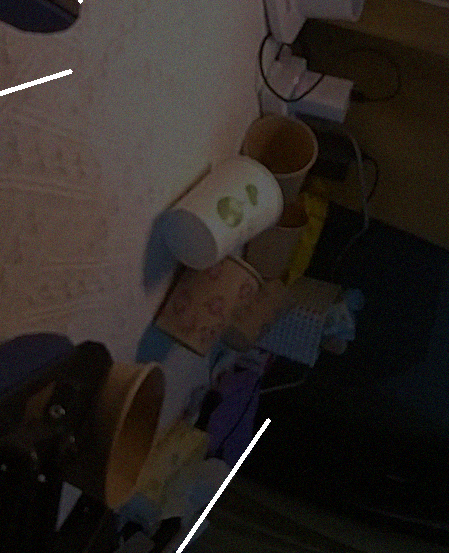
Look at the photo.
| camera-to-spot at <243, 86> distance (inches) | 15.8 |
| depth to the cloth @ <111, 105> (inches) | 9.5 |
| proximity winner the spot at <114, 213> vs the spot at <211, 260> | spot at <114, 213> |
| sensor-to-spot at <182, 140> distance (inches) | 13.2 |
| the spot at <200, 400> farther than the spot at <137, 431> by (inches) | 14.6 |
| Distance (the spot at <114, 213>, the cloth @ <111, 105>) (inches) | 2.9 |
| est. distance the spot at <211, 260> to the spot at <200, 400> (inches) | 12.2 |
